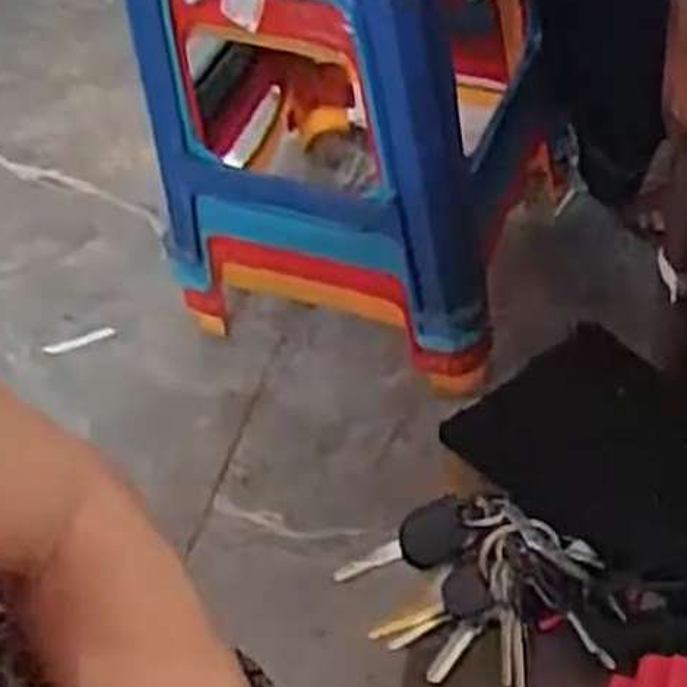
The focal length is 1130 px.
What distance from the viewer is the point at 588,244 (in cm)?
132.2

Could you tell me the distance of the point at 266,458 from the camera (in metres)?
1.168

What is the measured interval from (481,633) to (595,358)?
6.00 inches

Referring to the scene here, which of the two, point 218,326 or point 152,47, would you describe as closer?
point 152,47

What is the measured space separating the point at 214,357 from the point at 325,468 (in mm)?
193

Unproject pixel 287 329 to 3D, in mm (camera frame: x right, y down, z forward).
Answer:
(-57, -14, 1210)

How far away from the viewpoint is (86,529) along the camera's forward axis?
0.414m

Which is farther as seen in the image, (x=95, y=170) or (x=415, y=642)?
(x=95, y=170)

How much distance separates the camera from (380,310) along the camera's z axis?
3.726ft

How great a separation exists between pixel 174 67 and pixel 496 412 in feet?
2.036

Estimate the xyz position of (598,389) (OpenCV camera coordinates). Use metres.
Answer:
(0.126, 0.023, 0.549)

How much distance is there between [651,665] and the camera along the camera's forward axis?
421mm

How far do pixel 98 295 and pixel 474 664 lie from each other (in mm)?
908

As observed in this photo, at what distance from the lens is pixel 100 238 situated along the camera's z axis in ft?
4.326

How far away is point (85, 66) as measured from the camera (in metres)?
1.669

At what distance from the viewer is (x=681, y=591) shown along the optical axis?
470 millimetres

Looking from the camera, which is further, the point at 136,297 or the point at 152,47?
the point at 136,297

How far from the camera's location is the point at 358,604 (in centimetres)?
106.5

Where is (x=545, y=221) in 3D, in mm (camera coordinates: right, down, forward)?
(240, -145, 1328)

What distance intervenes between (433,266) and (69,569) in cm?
71.7

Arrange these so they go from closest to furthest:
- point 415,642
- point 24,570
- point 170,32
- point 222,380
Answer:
point 24,570 < point 415,642 < point 170,32 < point 222,380

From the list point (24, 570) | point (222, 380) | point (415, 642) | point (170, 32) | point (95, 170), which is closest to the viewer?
point (24, 570)

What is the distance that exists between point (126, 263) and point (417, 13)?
52.7cm
